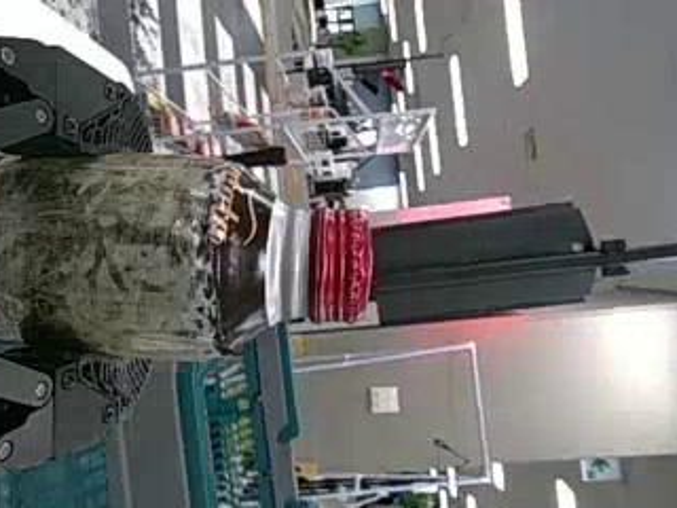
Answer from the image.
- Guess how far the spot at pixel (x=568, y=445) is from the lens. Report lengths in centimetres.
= 219.9
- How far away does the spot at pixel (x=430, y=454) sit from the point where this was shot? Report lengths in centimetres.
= 224.0
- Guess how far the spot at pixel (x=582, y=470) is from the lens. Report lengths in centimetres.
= 316.3
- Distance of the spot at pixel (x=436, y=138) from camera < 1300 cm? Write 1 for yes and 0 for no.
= 1
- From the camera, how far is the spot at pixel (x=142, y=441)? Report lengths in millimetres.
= 259
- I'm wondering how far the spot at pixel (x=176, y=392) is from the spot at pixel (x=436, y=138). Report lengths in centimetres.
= 617.4
